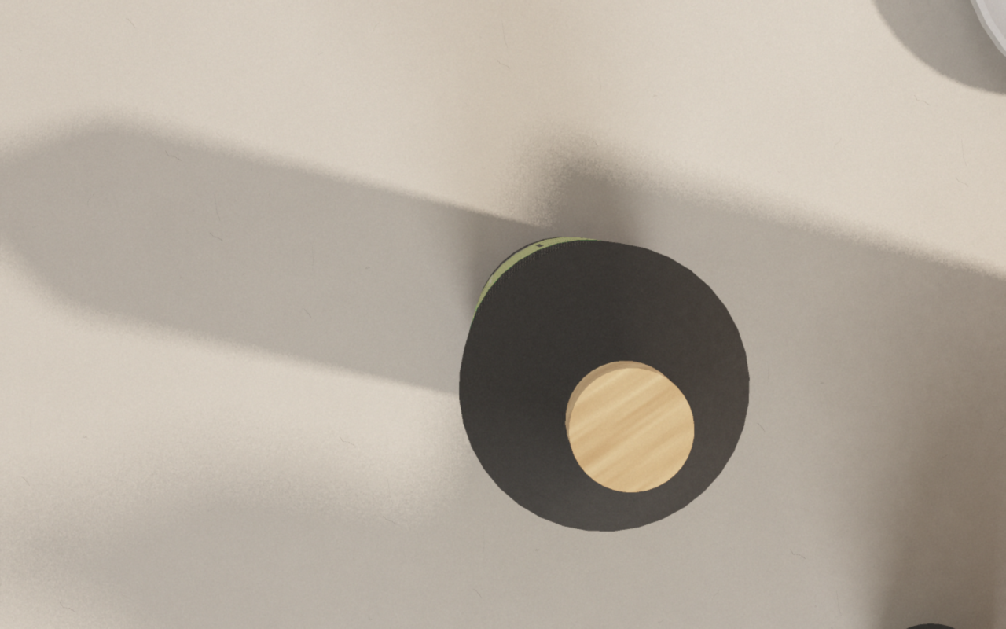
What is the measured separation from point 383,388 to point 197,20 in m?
0.197

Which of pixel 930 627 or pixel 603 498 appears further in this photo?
pixel 930 627

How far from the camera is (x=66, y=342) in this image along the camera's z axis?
0.610 meters

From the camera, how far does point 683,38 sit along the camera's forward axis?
60.0 centimetres

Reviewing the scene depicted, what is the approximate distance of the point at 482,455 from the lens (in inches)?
14.78

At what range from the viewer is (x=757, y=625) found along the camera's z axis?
0.620 metres

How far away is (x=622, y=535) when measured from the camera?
2.025 feet

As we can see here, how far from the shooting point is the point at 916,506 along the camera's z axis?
0.617 meters

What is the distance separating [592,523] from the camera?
1.221 ft

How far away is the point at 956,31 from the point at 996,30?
0.046 metres

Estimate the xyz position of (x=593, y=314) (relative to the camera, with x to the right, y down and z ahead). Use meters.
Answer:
(0.025, 0.000, 0.341)

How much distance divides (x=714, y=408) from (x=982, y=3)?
305mm

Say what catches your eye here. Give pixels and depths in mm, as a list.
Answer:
- bottle (601,383): 299 mm

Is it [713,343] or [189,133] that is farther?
[189,133]

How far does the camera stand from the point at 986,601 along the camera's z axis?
0.620 m

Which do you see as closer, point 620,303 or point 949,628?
point 620,303

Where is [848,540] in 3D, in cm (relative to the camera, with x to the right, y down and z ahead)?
(17.0, 11.2, 61.8)

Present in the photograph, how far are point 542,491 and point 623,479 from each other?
6.3 centimetres
